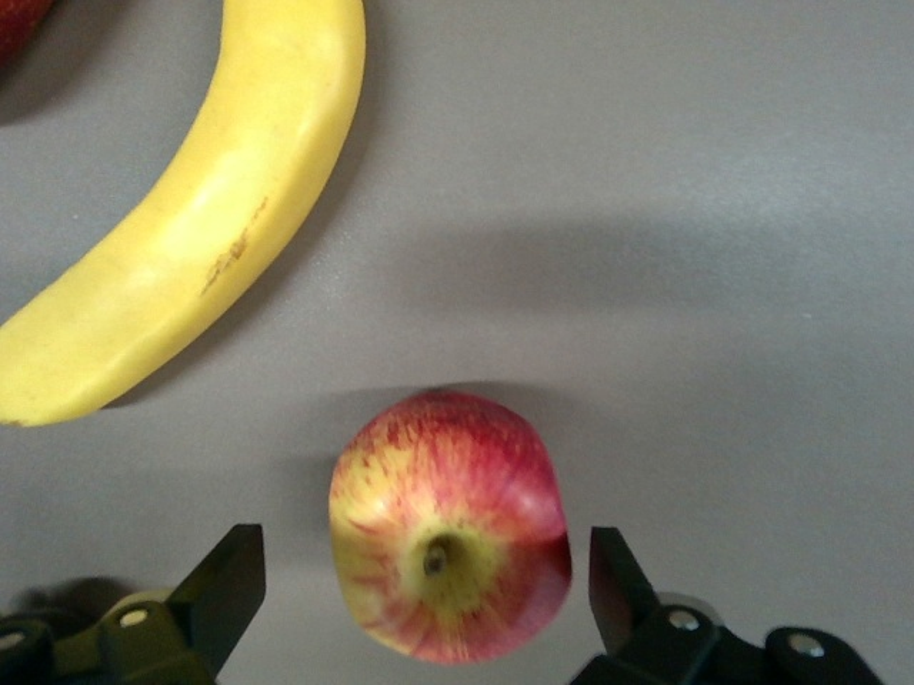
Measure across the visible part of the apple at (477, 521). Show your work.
True span ≈ 6.0 cm
Endpoints: (331, 546), (562, 508)
Span in the image = √((562 − 331)² + (546 − 508)²) = 234 px
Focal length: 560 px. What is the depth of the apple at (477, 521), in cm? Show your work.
Depth = focal length × true span / span in the image = 560 × 6.0 / 234 = 14.4 cm
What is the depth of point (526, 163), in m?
0.184
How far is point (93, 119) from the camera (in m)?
0.181
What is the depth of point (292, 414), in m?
0.197
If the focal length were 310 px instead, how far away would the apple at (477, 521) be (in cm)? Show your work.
Depth = focal length × true span / span in the image = 310 × 6.0 / 234 = 7.9 cm
